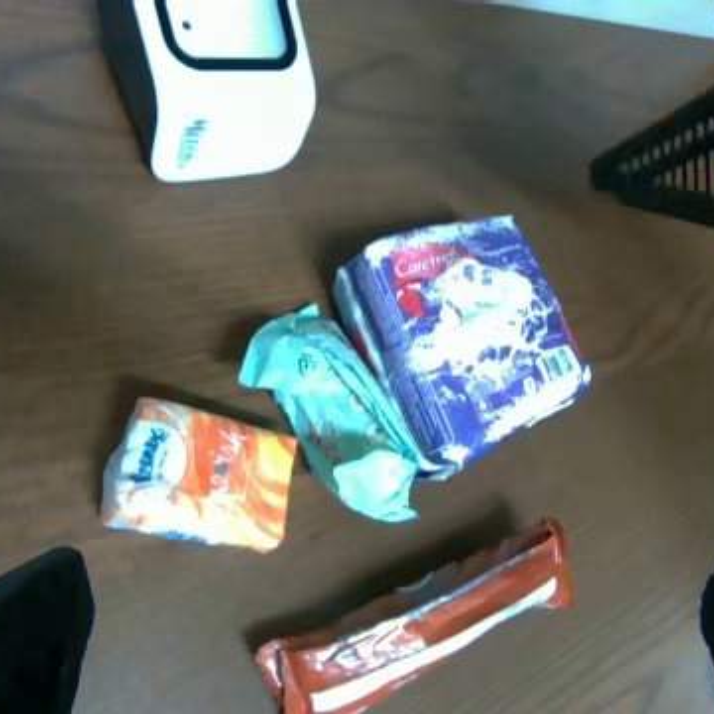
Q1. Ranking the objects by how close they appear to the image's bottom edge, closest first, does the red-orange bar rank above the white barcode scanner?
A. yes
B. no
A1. A

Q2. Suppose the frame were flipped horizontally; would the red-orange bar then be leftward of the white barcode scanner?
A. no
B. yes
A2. B

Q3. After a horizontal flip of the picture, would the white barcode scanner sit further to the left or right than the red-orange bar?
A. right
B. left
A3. A

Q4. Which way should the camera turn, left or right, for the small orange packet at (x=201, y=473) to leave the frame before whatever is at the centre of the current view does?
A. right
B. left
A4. A

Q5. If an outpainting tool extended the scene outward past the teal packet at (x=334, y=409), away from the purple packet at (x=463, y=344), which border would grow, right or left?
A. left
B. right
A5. A

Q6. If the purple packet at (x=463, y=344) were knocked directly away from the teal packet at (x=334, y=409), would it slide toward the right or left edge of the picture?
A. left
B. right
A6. B

